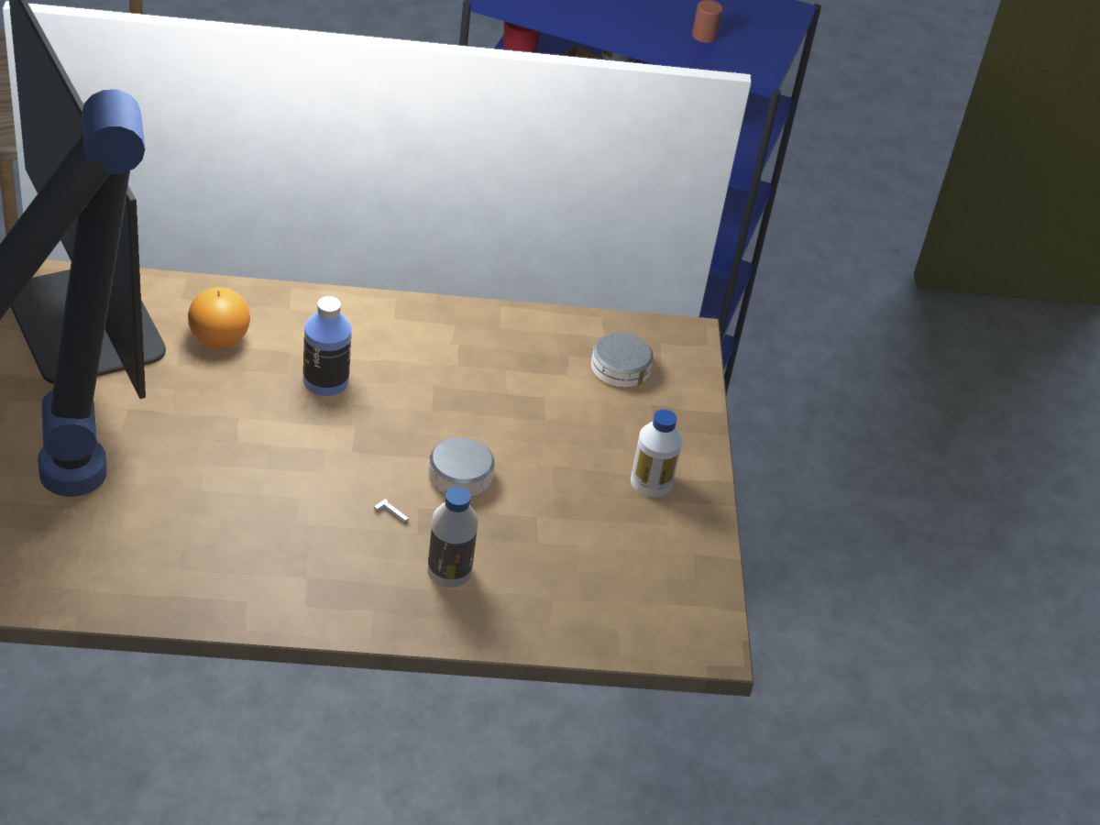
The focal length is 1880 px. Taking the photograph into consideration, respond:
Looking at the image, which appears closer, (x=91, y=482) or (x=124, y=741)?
(x=91, y=482)

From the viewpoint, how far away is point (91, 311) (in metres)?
2.18

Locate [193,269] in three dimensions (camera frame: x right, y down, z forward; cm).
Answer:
(-56.0, -22.6, 295.7)

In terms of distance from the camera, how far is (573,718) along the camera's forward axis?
338.7 cm

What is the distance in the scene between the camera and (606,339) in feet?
8.68

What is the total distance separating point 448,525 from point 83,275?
0.52 meters

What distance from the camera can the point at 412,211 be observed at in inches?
113.30

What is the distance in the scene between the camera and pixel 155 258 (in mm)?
2942

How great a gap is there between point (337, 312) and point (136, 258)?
1.080 ft

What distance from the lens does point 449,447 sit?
96.64 inches

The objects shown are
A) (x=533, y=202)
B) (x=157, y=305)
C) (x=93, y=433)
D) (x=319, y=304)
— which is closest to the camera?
(x=93, y=433)

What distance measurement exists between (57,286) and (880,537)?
1845 millimetres

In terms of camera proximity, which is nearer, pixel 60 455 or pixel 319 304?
pixel 60 455

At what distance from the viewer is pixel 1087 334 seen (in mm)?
4357

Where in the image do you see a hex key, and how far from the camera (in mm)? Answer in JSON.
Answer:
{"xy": [391, 511], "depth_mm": 2401}

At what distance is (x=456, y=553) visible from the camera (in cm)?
228.4

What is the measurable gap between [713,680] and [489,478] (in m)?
0.40

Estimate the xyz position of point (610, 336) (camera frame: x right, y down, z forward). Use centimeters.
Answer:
(8.5, -10.7, 265.1)
